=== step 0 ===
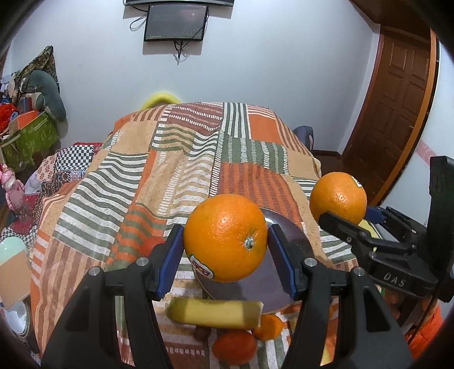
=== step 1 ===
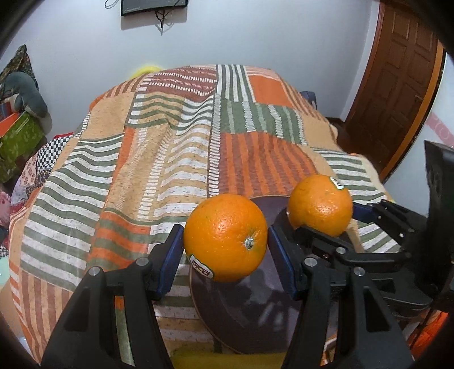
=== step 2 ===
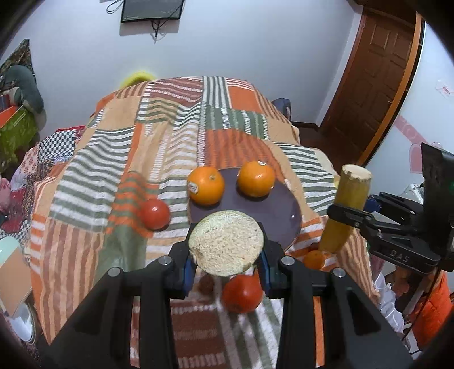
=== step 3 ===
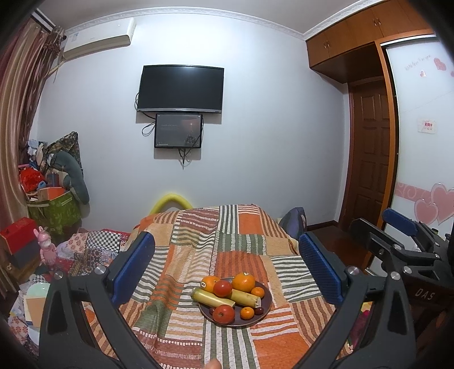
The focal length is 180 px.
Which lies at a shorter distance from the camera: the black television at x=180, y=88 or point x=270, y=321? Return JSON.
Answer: {"answer": "point x=270, y=321"}
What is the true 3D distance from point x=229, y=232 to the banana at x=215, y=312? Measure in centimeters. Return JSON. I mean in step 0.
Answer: {"answer_cm": 12.4}
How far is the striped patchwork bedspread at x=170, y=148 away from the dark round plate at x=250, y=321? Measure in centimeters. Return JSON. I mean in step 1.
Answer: {"answer_cm": 27.8}
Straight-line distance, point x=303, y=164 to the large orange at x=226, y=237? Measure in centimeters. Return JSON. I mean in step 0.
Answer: {"answer_cm": 49.9}
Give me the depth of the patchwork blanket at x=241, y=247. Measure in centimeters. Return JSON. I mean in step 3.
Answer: {"answer_cm": 65.0}
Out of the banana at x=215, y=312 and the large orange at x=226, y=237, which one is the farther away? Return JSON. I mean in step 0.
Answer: {"answer": "banana"}
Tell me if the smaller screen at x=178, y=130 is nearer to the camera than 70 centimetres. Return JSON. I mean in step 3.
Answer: {"answer": false}
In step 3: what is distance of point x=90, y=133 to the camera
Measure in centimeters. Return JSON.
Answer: {"answer_cm": 116.9}
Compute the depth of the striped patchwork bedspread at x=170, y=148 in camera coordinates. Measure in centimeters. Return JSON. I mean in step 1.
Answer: {"answer_cm": 28.8}
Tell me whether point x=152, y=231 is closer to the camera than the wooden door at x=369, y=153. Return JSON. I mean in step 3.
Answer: {"answer": true}
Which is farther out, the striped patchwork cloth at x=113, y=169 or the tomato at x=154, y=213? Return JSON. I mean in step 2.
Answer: {"answer": "striped patchwork cloth"}
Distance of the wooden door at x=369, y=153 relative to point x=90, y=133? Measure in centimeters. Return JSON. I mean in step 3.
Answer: {"answer_cm": 295.5}
